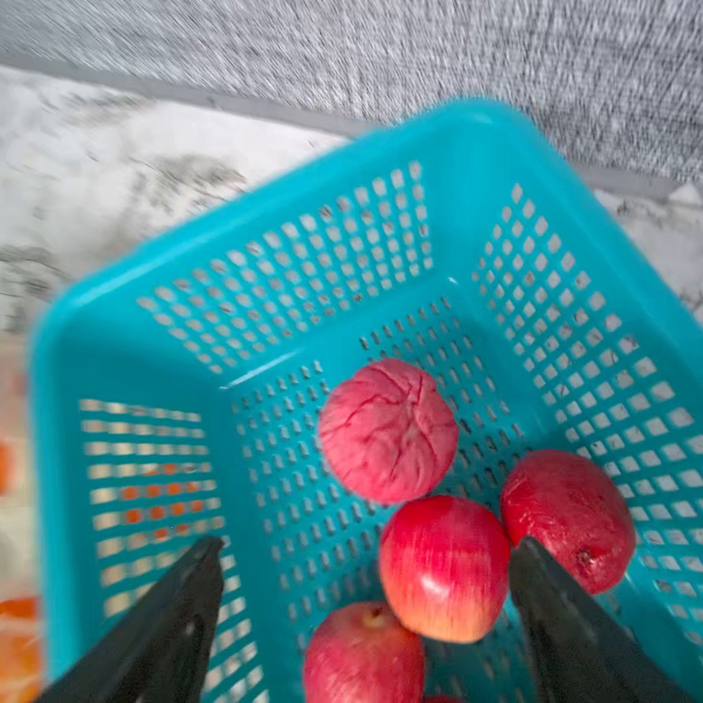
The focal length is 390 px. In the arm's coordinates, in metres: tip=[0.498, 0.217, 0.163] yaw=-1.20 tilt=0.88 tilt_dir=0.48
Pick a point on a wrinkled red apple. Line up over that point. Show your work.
Wrinkled red apple: at (365, 657)
Spot straight below the gripper: (397, 551)
Gap right in the image ≈ -0.014 m
Gap up in the image ≈ -0.040 m
Image right, in the arm's axes = (cos(yaw), sin(yaw)) = (cos(-1.20), sin(-1.20)) = (0.362, -0.932)
Image up, in the arm's axes = (-sin(yaw), cos(yaw)) = (0.932, 0.362)
Move = gap right × image right + gap up × image up = -0.014 × (0.362, -0.932) + (-0.040) × (0.932, 0.362) = (-0.042, -0.001) m
Target = tip + move = (0.498, 0.217) + (-0.042, -0.001) = (0.456, 0.216) m
Distance to move = √((-0.042)² + (-0.001)²) = 0.042 m
Lined up before moving (within 0.02 m)? 0.042 ≥ 0.02, so no
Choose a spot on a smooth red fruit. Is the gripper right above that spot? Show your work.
Smooth red fruit: at (444, 540)
Spot straight below the gripper: (397, 551)
Gap right in the image ≈ 0.022 m
Gap up in the image ≈ 0.004 m
Image right, in the arm's axes = (cos(yaw), sin(yaw)) = (cos(-1.20), sin(-1.20)) = (0.362, -0.932)
Image up, in the arm's axes = (-sin(yaw), cos(yaw)) = (0.932, 0.362)
Move = gap right × image right + gap up × image up = 0.022 × (0.362, -0.932) + 0.004 × (0.932, 0.362) = (0.012, -0.019) m
Target = tip + move = (0.498, 0.217) + (0.012, -0.019) = (0.510, 0.198) m
Distance to move = √(0.012² + (-0.019)²) = 0.022 m
Lined up (within 0.02 m)? 0.022 ≥ 0.02, so no
